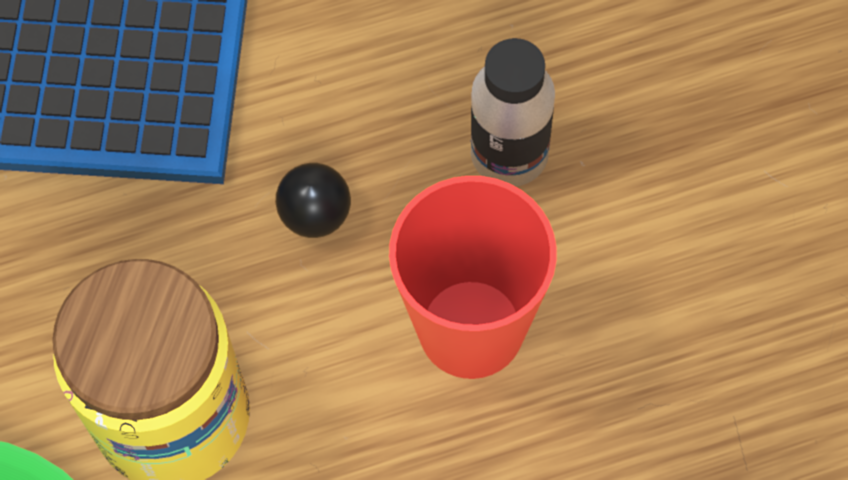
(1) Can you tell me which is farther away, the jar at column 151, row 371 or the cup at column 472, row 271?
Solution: the cup
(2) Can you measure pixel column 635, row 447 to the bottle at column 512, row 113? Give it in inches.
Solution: 7.1 inches
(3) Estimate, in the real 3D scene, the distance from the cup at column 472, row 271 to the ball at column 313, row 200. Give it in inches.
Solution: 3.6 inches
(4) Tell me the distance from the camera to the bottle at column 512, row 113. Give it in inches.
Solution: 36.9 inches
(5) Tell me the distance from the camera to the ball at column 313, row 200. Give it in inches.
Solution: 38.1 inches
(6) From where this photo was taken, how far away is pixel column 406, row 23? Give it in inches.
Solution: 41.3 inches
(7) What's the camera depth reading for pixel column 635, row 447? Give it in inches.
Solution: 37.6 inches
